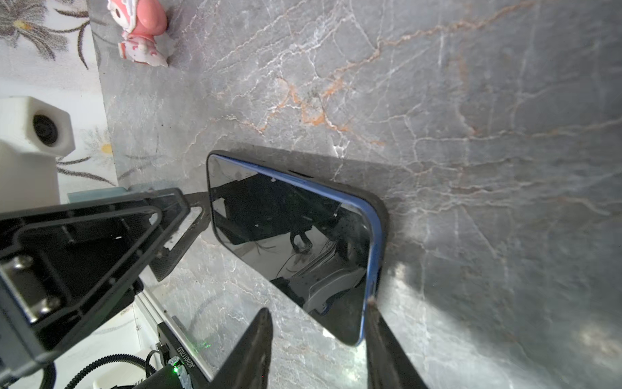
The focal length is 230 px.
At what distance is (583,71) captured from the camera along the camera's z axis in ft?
0.202

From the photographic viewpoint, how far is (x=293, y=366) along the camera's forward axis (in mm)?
178

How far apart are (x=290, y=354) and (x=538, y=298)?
0.159 metres

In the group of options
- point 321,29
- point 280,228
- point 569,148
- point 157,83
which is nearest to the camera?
point 569,148

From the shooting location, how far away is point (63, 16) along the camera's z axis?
1.309 feet

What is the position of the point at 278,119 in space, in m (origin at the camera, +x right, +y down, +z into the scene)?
(-0.020, -0.044, 0.142)

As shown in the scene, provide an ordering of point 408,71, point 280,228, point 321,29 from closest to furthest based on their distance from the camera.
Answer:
point 408,71
point 321,29
point 280,228

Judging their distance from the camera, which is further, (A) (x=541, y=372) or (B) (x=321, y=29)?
(B) (x=321, y=29)

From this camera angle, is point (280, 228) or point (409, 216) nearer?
point (409, 216)

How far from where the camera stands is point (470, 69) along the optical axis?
0.255ft

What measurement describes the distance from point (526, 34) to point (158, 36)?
264mm

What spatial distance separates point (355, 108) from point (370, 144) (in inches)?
0.69

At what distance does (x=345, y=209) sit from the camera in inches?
4.14

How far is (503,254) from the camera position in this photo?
0.267ft

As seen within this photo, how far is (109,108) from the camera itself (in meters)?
0.403

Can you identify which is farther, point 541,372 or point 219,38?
point 219,38

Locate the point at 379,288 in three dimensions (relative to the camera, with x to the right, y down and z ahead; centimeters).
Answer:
(3.5, 4.4, 11.7)

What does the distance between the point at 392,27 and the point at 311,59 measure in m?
0.043

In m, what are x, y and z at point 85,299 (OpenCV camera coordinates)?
(-0.107, 0.047, 0.114)

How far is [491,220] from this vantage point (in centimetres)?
8.2

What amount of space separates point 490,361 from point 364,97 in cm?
11.3

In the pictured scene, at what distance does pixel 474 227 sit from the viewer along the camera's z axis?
86 millimetres

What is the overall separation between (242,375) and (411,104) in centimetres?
10.4
